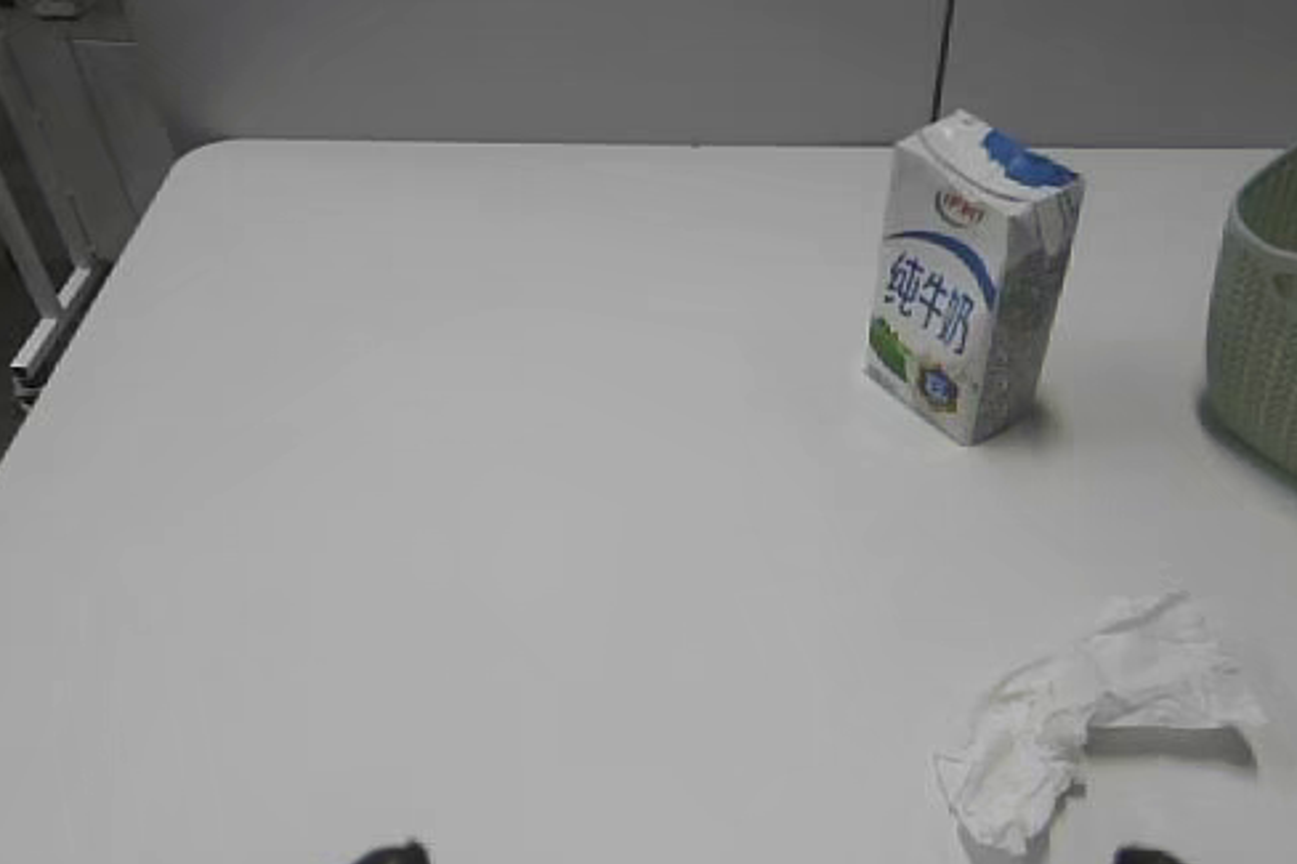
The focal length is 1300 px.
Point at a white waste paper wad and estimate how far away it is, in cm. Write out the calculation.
Location: (1149, 665)
Edge pixels: (943, 797), (1218, 645)
Span in the image = sqrt((1218 - 943)^2 + (797 - 645)^2) = 314 px
Actual span ≈ 10.7 cm
Depth = focal length * actual span / span in the image = 1300 * 10.7 / 314 = 44.3 cm
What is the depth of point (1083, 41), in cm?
68.0
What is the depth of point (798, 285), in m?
0.61
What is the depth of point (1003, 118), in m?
0.71
